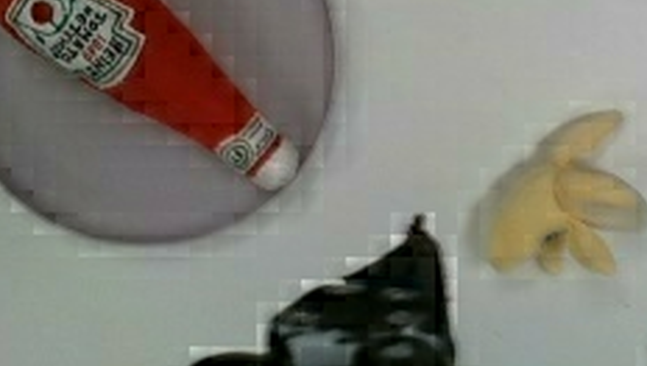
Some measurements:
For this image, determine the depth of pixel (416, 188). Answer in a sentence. The estimated depth of pixel (416, 188) from the camera is 56.6 cm.
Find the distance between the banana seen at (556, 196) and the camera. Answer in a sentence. The banana seen at (556, 196) has a depth from the camera of 55.8 cm.
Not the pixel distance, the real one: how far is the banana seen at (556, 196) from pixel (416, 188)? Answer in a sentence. The actual distance between the banana seen at (556, 196) and pixel (416, 188) is close to 9.2 cm.
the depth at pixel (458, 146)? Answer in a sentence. From the viewpoint of this photo, pixel (458, 146) is 56.2 cm away.
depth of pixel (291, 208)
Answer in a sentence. From where the picture was taken, pixel (291, 208) is about 57.3 cm away.
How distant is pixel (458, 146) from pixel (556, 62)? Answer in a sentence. The vector from pixel (556, 62) to pixel (458, 146) has a length of 8.5 cm.
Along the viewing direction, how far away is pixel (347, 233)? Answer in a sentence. The z-distance from the camera to pixel (347, 233) is 57.2 cm.
